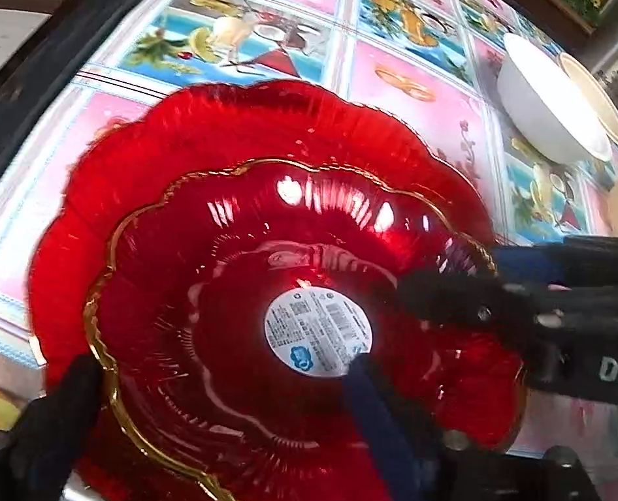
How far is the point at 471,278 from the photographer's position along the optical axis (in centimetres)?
13.6

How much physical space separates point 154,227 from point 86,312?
0.04 metres

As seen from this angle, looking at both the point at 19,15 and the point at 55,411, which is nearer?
the point at 55,411

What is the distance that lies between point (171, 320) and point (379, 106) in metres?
0.21

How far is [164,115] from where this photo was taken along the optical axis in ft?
0.49

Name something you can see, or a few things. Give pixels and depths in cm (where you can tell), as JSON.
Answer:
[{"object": "round white label", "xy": [319, 331], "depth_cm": 16.2}, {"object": "white bowl", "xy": [547, 99]}, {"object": "small gold-rimmed plate", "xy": [227, 269], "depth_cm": 15.6}, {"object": "larger red plate", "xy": [201, 125], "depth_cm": 15.8}]

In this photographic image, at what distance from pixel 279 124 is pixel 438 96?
7.54 inches

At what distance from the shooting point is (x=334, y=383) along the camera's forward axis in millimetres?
152

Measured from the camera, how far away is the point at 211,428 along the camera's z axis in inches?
4.75

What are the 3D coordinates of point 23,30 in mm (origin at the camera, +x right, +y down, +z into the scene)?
(-999, -834, 1034)

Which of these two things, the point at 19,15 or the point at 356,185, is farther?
the point at 19,15

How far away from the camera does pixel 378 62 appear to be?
0.30m

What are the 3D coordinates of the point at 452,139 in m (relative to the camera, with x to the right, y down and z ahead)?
(0.113, -0.083, 0.288)

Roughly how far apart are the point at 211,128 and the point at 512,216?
232 mm

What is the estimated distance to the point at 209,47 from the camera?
23.8cm

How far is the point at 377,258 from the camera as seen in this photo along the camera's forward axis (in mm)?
178

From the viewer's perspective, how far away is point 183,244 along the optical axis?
0.14 m

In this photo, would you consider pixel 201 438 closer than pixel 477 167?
Yes
